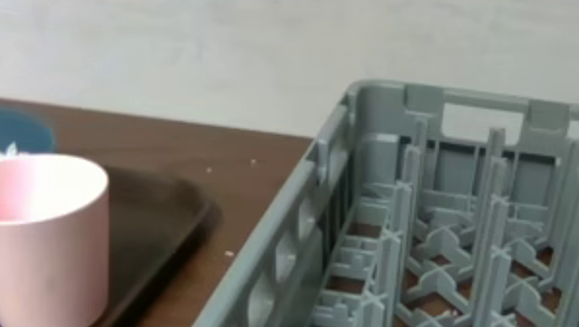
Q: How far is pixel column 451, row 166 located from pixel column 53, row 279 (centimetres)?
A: Around 30.1 cm
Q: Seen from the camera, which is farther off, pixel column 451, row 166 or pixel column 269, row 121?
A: Pixel column 269, row 121
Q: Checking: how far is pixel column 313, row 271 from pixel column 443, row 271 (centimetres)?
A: Around 8.9 cm
